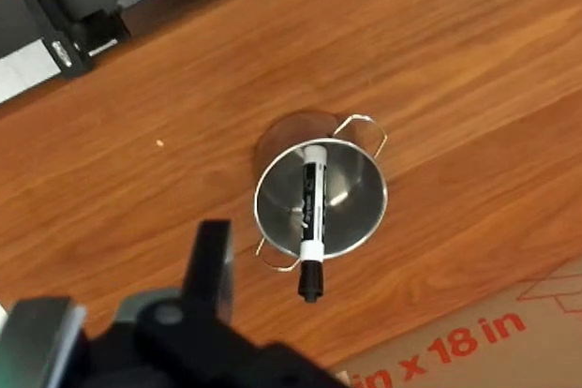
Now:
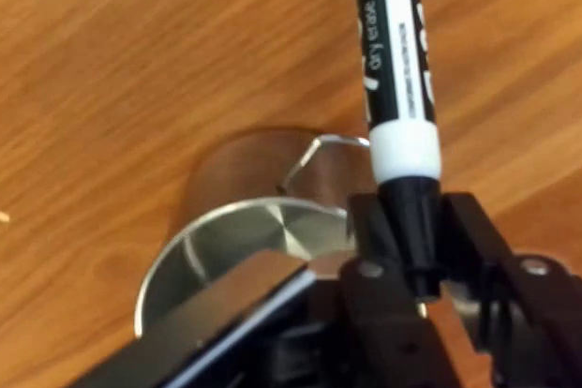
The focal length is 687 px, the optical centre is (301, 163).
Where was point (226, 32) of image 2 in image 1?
[298, 61]
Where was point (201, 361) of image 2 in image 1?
on the gripper
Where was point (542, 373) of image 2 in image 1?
on the gripper
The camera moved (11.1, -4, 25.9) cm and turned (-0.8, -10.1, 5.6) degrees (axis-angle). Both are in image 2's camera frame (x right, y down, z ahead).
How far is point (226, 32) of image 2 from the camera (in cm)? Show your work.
In image 1: (298, 61)
Lens distortion: small
Without the rotation = (298, 61) rotated by (0.8, 10.1, -5.6) degrees = (410, 45)
Shift in x = 410 - 226 = 184 px
Pixels from centre = 410 - 301 = 109 px
Depth = (focal length * move right - pixels from centre * move ahead) / shift = (687 * 11.1 - 109 * 25.9) / 184 = (7625.7 - 2823.1) / 184 = 4802.6 / 184 = 26.1 cm
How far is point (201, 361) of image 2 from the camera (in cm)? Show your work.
In image 1: it moves with the camera, so can't triangulate
Depth by eye: about 10.1 cm
